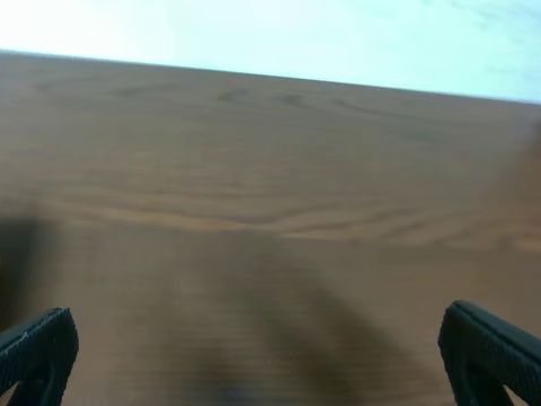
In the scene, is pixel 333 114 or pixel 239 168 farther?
pixel 333 114

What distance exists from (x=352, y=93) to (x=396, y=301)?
14.86 inches

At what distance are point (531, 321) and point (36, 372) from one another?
1.099 ft

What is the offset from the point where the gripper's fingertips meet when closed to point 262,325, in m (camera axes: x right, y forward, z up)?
(-0.001, 0.160, -0.051)

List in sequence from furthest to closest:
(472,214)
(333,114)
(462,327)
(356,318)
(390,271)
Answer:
(333,114) > (472,214) > (390,271) > (356,318) > (462,327)

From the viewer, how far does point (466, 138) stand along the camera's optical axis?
0.512 m

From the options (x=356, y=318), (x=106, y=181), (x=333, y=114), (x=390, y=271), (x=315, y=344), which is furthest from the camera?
(x=333, y=114)

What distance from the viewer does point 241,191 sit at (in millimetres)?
359

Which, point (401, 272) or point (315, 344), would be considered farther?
point (401, 272)

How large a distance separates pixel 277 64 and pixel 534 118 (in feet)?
1.361

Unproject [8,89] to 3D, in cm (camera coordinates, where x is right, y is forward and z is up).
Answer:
(-33.2, 44.0, 14.3)

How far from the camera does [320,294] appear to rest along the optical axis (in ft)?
0.922

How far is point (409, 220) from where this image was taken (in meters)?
0.363

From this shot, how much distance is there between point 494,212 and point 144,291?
1.163 ft

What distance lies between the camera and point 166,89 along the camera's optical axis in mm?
496

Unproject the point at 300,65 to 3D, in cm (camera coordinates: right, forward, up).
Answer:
(4.6, 57.1, 21.3)

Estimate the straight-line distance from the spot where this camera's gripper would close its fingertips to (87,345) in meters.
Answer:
0.179

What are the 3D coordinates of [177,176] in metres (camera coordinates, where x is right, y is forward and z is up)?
(-0.093, 0.361, 0.026)

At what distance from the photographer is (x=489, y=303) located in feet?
0.979

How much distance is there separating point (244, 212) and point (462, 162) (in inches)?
11.57

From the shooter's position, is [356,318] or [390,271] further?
[390,271]

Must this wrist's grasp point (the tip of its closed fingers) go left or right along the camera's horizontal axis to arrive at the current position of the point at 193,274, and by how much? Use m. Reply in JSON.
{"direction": "left", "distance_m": 0.054}

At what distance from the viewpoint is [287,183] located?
0.379 m

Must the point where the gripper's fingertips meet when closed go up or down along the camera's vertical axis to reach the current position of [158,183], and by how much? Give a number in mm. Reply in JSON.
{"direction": "up", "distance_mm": 54}

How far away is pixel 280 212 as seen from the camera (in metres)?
0.344

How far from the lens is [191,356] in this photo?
0.229 metres

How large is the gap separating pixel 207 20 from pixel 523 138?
47.8cm
